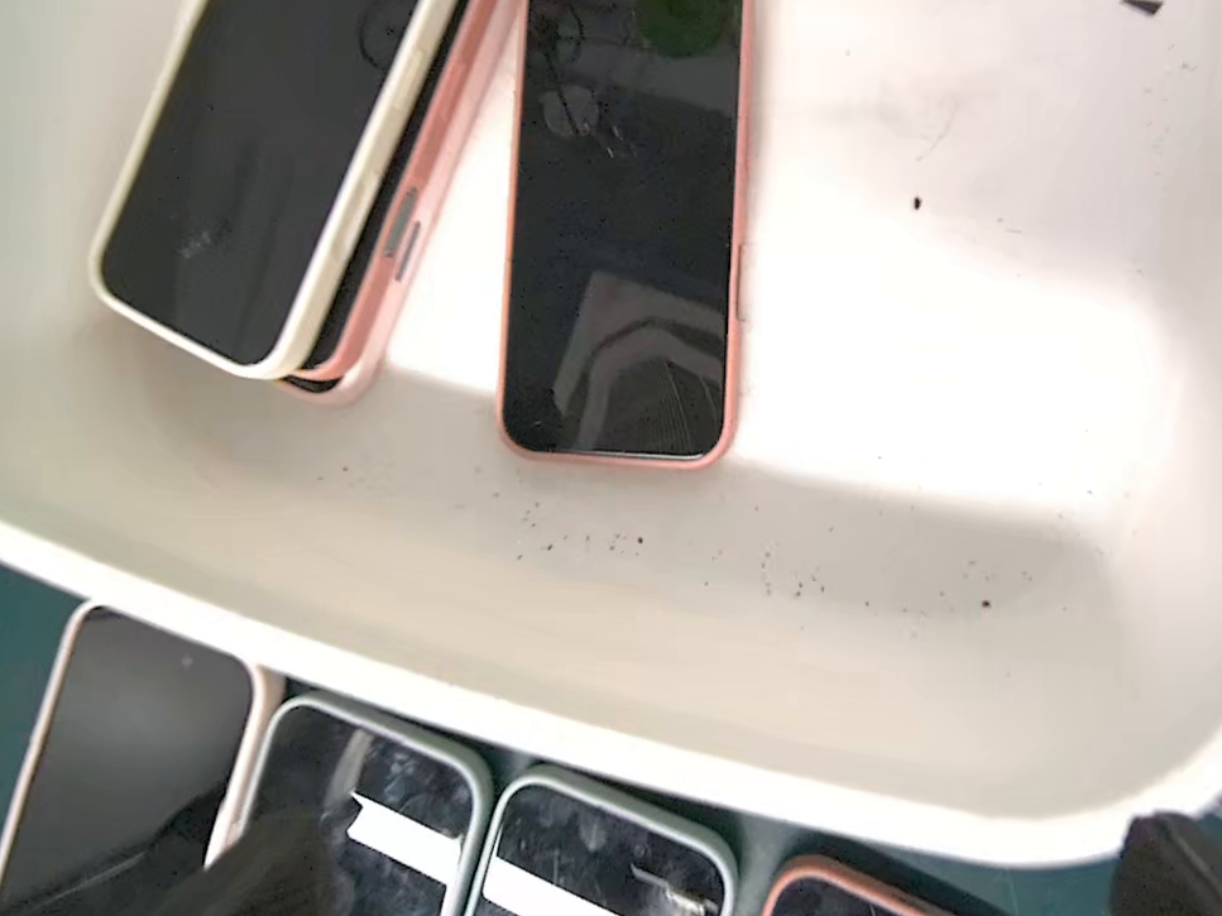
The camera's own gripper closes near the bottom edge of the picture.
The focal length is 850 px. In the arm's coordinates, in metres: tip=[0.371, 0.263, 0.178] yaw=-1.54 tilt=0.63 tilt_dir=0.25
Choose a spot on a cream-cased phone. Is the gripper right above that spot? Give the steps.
Cream-cased phone: pixel (279, 97)
Spot straight below the gripper: (781, 667)
Error right in the picture ≈ -0.146 m
Error up in the picture ≈ 0.153 m
Picture right, in the arm's axes = (cos(yaw), sin(yaw)) = (cos(-1.54), sin(-1.54)) = (0.031, -1.000)
Picture up, in the arm's axes = (-sin(yaw), cos(yaw)) = (1.000, 0.031)
Move = error right · picture right + error up · picture up = -0.146 · (0.031, -1.000) + 0.153 · (1.000, 0.031) = (0.148, 0.151) m
Goal = tip + move = (0.371, 0.263) + (0.148, 0.151) = (0.519, 0.414) m
Distance to move = √(0.148² + 0.151²) = 0.211 m
Lined up (within 0.02 m)? 0.211 ≥ 0.02, so no
